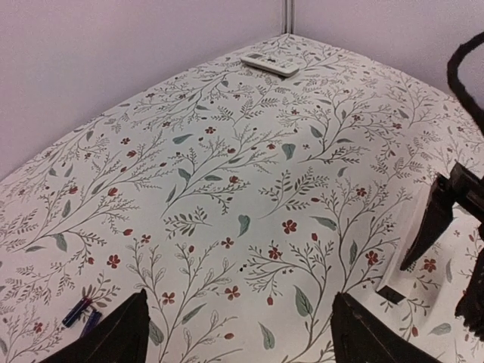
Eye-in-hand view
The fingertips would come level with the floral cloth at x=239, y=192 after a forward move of 20.7 centimeters.
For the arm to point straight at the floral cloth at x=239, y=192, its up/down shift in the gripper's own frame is 6.0 centimeters down.
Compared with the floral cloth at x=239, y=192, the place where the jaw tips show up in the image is lower.
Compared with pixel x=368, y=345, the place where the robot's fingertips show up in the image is higher.
